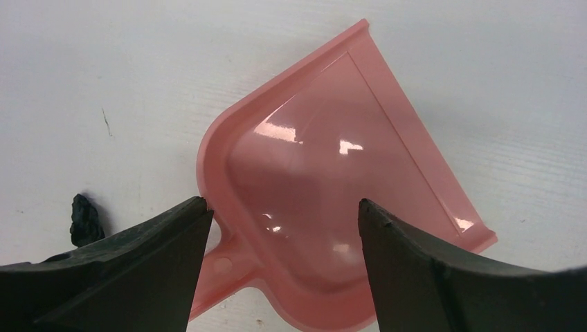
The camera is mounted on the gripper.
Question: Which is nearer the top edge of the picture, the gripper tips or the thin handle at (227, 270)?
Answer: the gripper tips

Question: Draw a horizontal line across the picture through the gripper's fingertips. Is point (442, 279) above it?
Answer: no

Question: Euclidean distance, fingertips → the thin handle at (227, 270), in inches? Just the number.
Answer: 2.0

